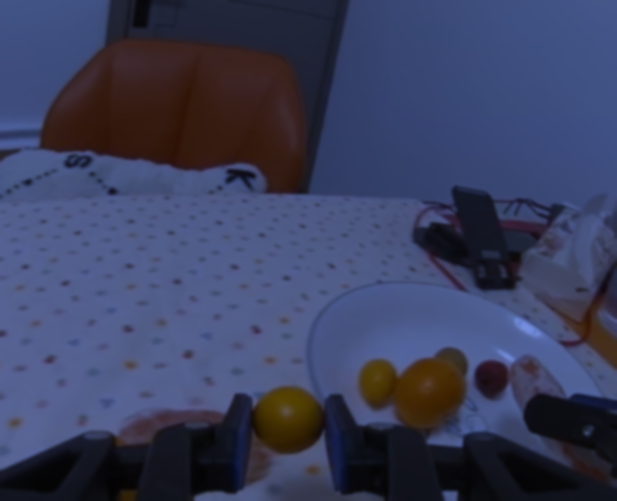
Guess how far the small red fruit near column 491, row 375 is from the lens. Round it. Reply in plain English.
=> 28 cm, roughly.
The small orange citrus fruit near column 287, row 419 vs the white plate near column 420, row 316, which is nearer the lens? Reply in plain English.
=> The small orange citrus fruit is the nearer one.
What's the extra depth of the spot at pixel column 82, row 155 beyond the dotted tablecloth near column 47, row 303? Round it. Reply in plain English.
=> 40 cm, approximately.
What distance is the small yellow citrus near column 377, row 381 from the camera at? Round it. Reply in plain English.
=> 26 cm or so.
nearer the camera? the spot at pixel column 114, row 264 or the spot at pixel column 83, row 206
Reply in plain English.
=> The nearer one is the spot at pixel column 114, row 264.
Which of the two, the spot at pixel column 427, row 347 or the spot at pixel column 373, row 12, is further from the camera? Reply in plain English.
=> The spot at pixel column 373, row 12 sits farther back.
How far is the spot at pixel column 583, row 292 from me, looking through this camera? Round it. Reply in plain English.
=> Approximately 42 cm.
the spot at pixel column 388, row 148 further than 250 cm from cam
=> No.
